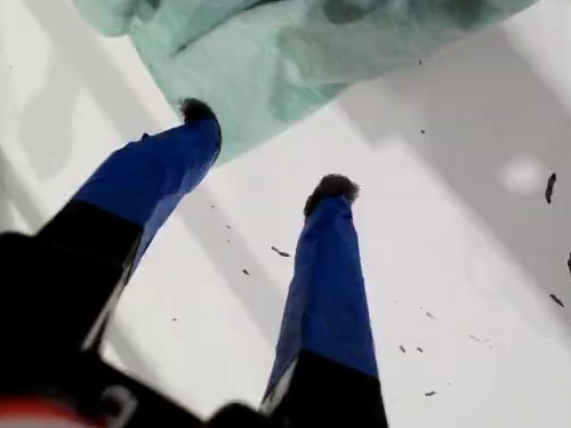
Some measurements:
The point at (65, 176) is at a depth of 36.5 cm.
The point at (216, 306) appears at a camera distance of 33.6 cm.
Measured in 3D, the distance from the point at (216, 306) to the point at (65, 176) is 13.0 cm.
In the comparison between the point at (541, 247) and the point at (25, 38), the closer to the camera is the point at (541, 247).
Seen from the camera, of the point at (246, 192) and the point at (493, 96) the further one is the point at (246, 192).
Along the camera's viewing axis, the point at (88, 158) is 34.6 cm out.
